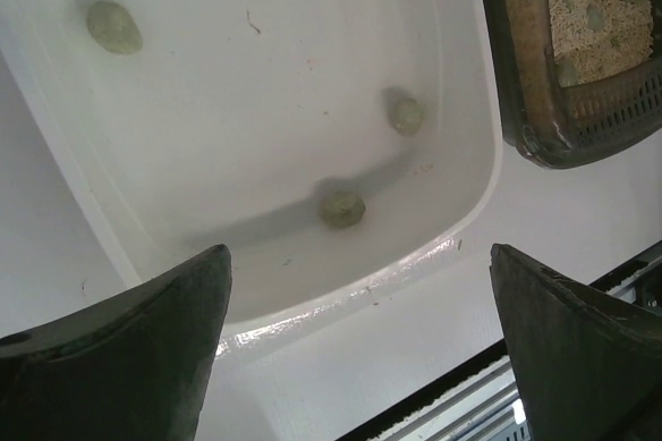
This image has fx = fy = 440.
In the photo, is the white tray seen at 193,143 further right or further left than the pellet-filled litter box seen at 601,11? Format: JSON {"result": "left"}
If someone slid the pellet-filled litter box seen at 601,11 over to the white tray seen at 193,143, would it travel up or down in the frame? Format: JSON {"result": "down"}
